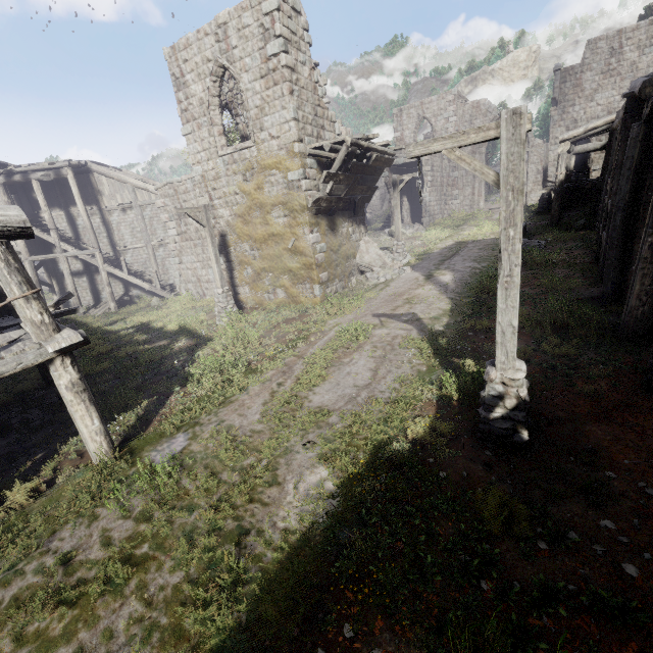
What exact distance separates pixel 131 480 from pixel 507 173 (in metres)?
7.55

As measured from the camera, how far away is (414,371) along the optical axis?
779 centimetres

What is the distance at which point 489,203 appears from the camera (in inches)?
1316

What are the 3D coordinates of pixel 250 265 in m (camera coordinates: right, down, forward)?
(-3.64, -2.91, 15.63)

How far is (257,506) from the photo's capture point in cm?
476

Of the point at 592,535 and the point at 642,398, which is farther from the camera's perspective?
the point at 642,398

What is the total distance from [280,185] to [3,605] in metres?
13.3

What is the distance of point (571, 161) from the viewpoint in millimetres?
23016

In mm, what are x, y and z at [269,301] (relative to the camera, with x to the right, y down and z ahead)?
(-2732, -1206, 15750)

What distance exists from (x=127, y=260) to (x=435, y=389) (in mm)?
25897

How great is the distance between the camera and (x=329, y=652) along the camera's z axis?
3.17m

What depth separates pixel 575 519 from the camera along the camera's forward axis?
4020 mm

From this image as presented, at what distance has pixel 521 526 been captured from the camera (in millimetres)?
3928

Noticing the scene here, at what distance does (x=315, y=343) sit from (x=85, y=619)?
7.52m

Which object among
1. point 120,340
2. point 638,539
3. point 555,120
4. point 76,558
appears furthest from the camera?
point 555,120

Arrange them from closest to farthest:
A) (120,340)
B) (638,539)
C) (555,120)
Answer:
(638,539) → (120,340) → (555,120)

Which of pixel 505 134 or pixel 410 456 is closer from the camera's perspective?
pixel 505 134

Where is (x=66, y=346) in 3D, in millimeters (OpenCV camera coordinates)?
(-4750, 364, 5973)

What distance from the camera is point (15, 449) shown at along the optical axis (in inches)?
307

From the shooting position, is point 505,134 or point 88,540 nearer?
point 505,134

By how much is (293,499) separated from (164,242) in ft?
81.1

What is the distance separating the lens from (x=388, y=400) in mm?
6844

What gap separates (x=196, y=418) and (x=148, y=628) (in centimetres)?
415
